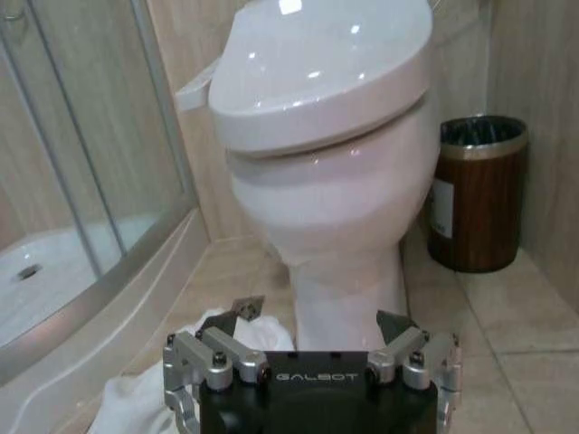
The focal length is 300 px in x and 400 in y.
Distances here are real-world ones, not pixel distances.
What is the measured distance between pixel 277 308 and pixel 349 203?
556mm

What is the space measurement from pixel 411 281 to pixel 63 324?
2.885 feet

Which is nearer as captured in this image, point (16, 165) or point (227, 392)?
point (227, 392)

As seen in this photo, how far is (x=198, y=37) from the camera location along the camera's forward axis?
962 mm

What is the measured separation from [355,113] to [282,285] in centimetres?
66.5

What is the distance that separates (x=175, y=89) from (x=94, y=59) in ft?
0.881

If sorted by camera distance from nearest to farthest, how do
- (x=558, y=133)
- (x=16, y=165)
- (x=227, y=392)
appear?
(x=227, y=392) < (x=558, y=133) < (x=16, y=165)

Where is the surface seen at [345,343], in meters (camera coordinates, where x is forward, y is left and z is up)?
(0.550, -0.097, -0.174)

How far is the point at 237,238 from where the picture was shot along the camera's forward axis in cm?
118.2

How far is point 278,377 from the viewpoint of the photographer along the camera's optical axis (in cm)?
12.8

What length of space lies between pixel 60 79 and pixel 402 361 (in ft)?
2.840

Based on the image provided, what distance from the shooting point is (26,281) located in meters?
1.041

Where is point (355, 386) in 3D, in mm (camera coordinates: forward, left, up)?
(122, -26, -52)

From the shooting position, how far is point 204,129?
105.6 cm

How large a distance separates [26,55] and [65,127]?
0.125m

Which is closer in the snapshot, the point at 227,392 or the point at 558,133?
the point at 227,392

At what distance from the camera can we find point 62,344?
0.678 metres

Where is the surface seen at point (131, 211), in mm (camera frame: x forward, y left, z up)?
(865, 481, 20)

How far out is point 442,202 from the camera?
0.772 m

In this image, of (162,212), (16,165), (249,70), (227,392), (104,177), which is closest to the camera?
(227,392)

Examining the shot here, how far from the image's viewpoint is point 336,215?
34.7 centimetres

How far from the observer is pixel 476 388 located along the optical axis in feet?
1.815

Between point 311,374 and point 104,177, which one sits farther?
point 104,177
